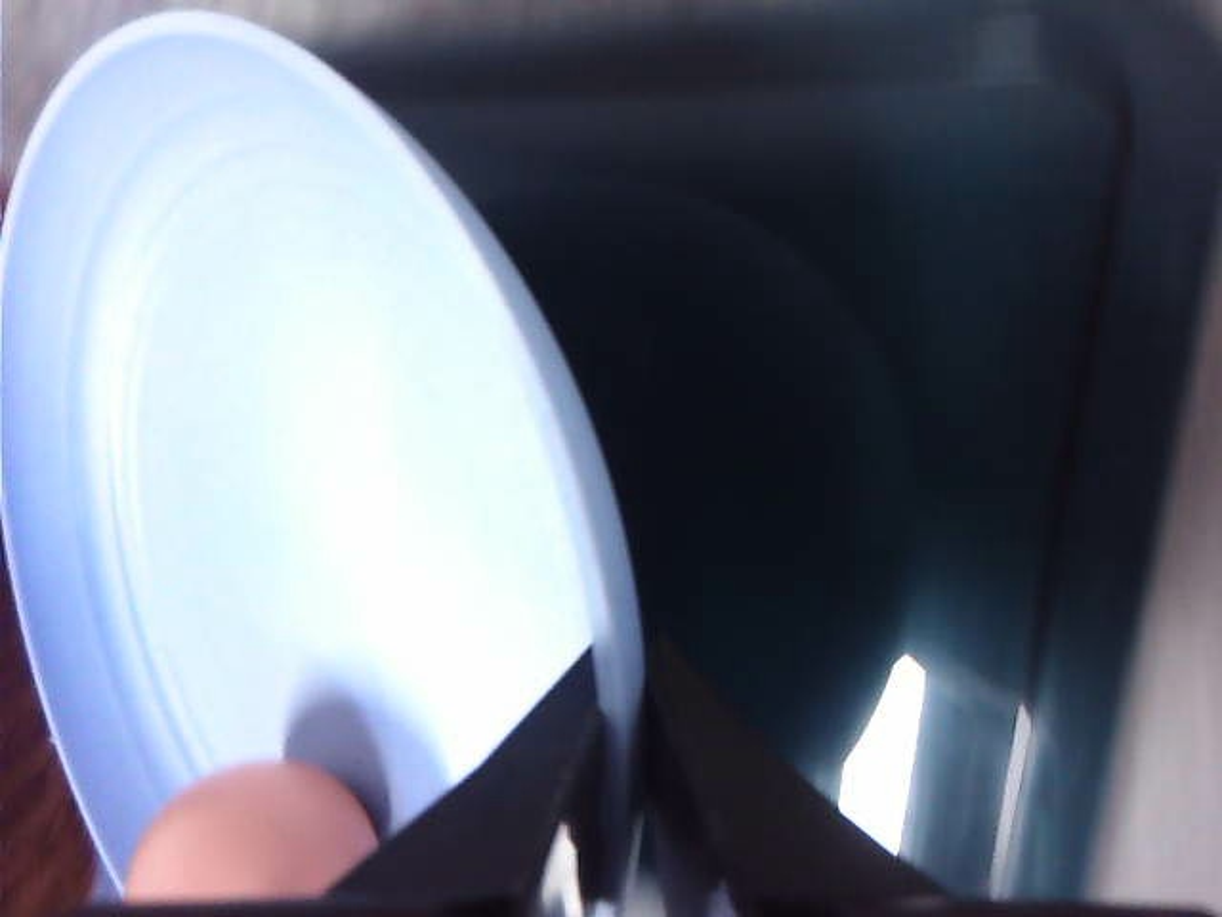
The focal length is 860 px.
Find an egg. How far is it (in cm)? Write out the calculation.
Location: (273, 830)
Edge pixels: (143, 835), (370, 826)
Size in pixels = sqrt((370 - 143)^2 + (835 - 826)^2) = 227 px
Real size ≈ 4.0 cm
Depth = focal length * real size / size in pixels = 860 * 4.0 / 227 = 15.2 cm
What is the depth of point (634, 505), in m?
0.169
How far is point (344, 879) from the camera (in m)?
0.068
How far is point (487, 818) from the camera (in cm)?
7.6
